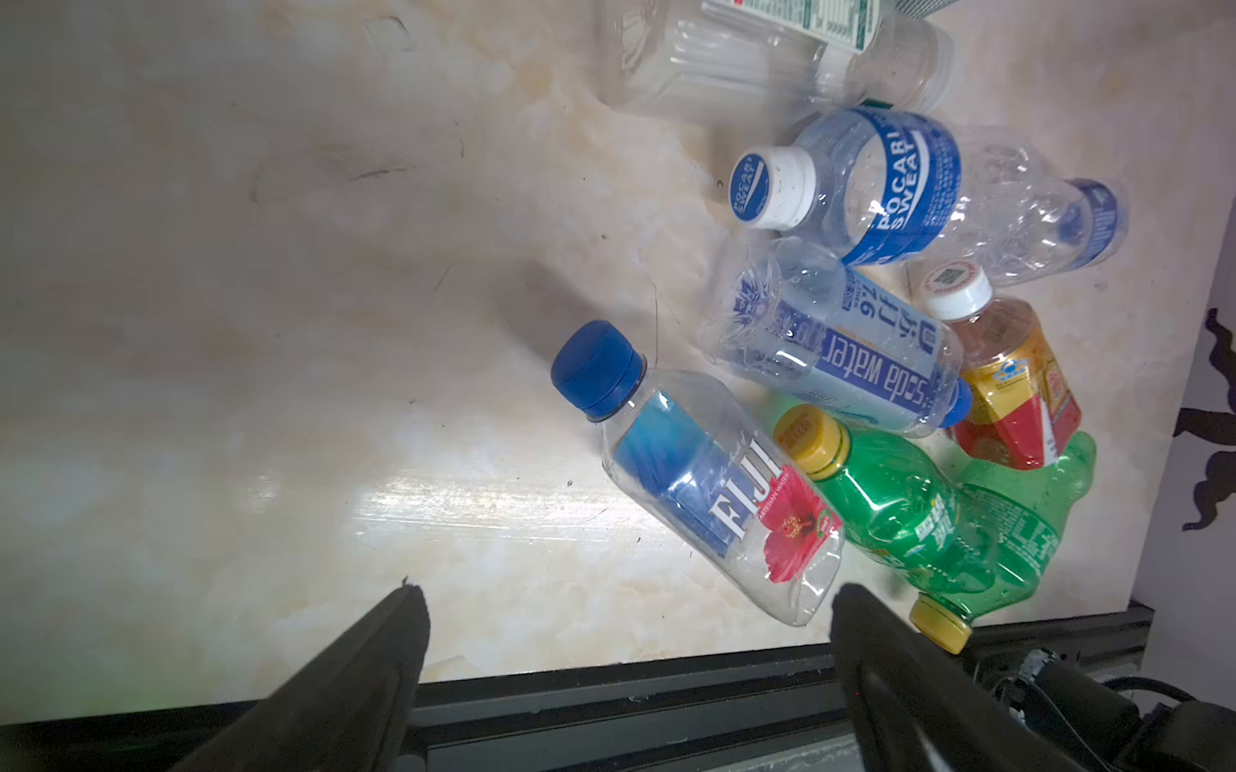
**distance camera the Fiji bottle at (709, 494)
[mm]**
about 160 millimeters

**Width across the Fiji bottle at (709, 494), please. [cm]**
about 5.0 centimeters

